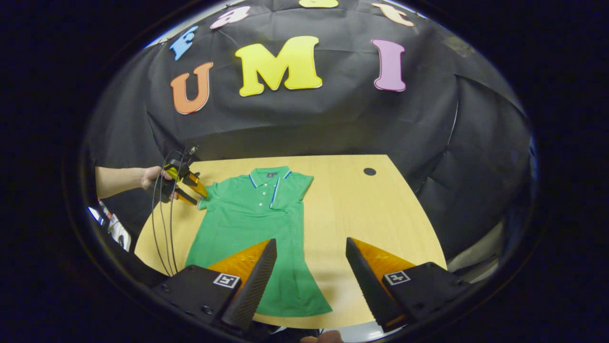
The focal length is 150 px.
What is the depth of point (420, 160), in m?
0.661
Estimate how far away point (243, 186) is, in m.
0.575
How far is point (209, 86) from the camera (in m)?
0.491
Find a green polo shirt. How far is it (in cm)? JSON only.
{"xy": [252, 204], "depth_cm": 48.6}
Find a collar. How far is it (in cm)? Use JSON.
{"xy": [282, 172], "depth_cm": 62.7}
